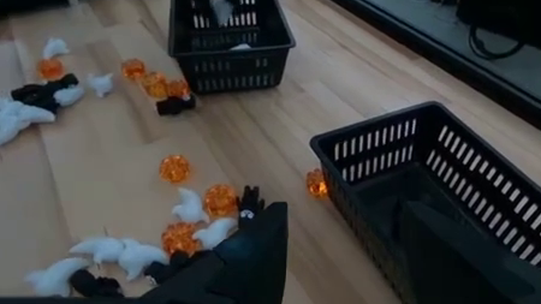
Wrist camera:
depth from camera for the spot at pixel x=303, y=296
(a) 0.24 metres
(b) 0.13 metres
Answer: (a)
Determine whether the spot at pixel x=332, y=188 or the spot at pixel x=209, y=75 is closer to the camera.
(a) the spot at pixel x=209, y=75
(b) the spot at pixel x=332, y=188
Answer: (b)
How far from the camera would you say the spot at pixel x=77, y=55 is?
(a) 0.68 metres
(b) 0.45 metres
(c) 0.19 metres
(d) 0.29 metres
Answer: (b)
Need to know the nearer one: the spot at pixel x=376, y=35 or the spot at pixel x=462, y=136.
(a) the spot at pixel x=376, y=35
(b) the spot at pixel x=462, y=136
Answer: (b)
